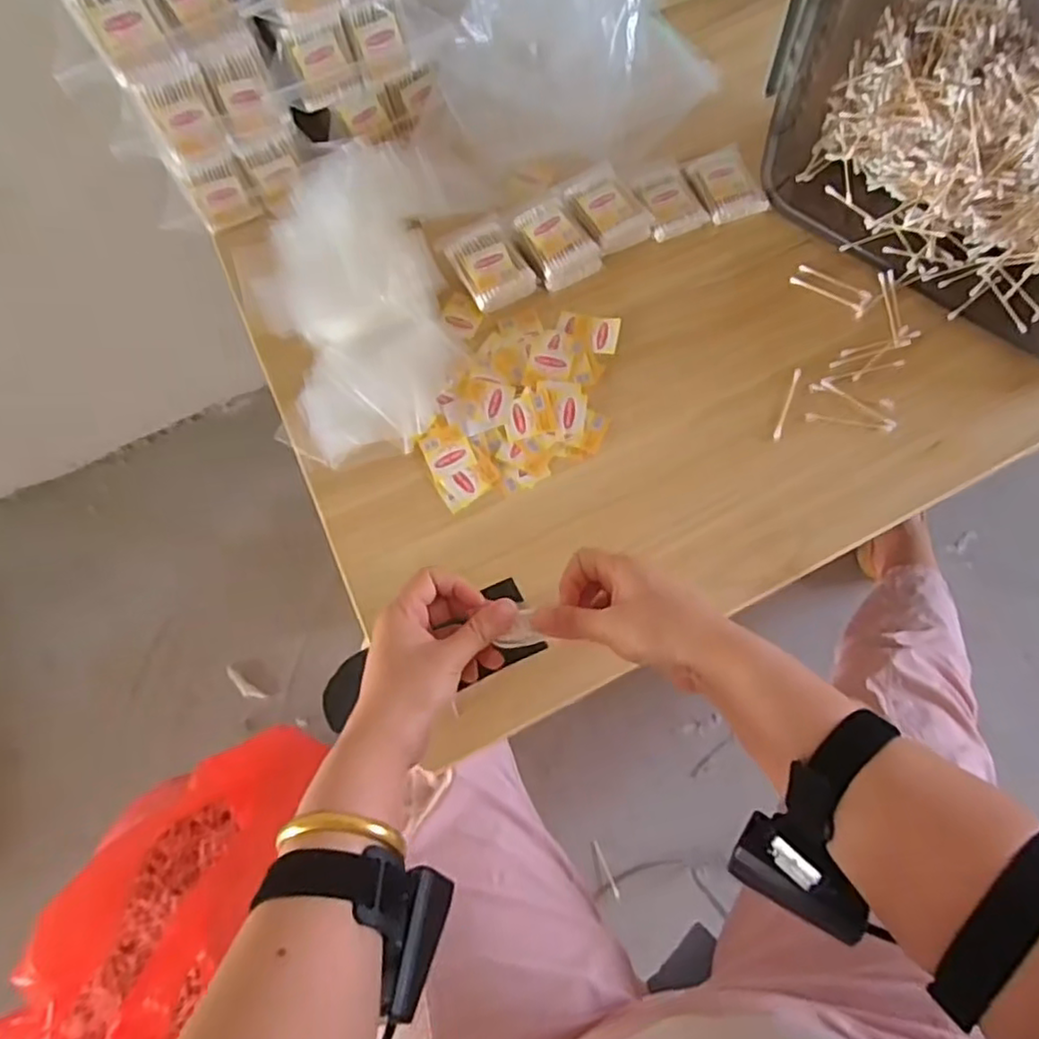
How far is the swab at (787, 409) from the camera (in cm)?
58.1
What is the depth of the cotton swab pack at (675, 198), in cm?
67.0
